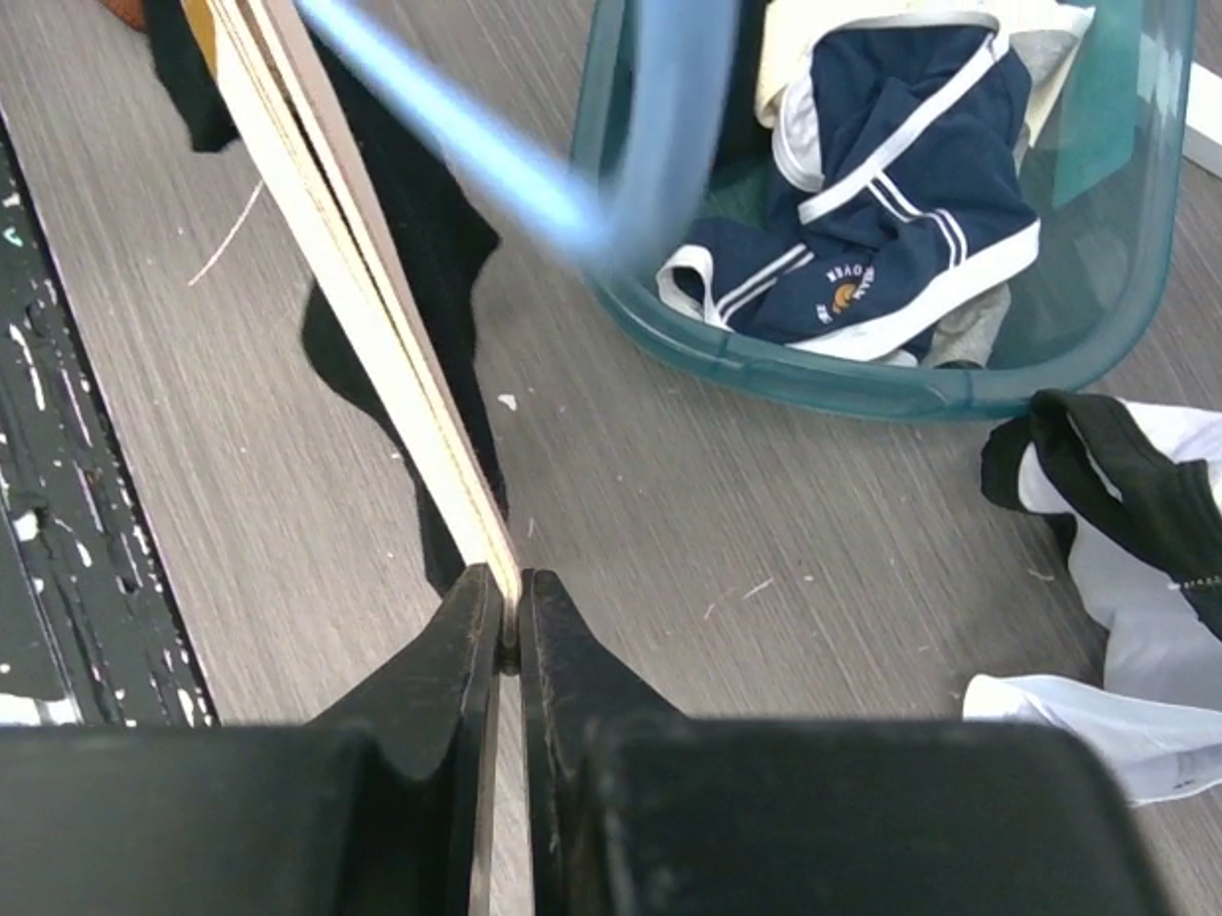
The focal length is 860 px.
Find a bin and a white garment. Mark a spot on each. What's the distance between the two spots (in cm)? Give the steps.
Bin: at (1102, 166), depth ≈ 37.9 cm
White garment: at (1189, 725), depth ≈ 26.7 cm
Gap across the image ≈ 22.4 cm
Depth gap = 37.9 − 26.7 = 11.2 cm
Distance = √(gap across the image² + depth gap²) = √(22.4² + 11.2²) = 25.0 cm
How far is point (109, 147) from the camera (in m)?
0.460
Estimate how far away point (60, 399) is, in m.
0.439
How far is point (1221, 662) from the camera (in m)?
0.323
